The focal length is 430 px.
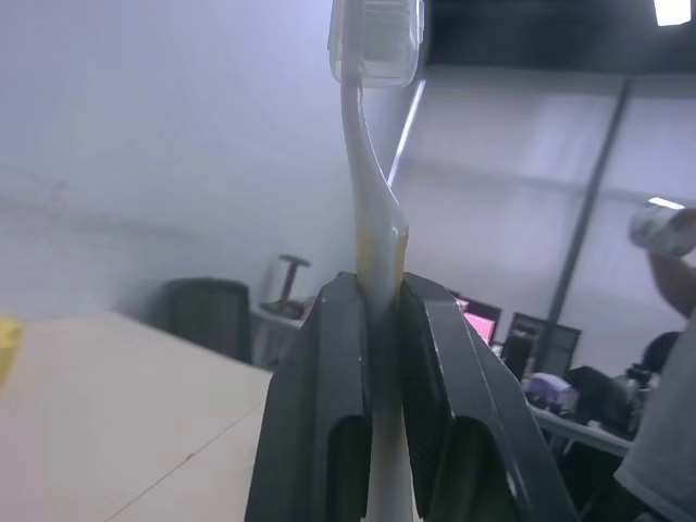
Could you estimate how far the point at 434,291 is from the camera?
82 millimetres

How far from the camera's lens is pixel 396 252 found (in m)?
0.091

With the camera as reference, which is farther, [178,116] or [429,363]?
[178,116]

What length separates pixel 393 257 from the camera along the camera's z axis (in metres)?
0.090

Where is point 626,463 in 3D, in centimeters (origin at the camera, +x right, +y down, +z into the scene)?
(58.6, 42.5, 89.0)

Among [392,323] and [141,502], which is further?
[141,502]

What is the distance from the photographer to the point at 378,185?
99 millimetres

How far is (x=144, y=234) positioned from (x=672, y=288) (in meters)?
1.123

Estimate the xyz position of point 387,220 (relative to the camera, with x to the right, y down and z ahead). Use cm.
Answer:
(0.8, -0.9, 9.2)

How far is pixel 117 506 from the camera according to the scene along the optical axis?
0.363 metres

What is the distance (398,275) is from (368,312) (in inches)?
0.41

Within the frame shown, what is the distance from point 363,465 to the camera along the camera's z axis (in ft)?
0.200

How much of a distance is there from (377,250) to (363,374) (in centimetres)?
3.4

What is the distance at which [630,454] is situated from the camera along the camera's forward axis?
2.921 feet

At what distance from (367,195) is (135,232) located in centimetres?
89.2

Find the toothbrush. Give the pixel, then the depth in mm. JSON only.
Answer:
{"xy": [374, 163], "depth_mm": 100}

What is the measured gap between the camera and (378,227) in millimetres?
91
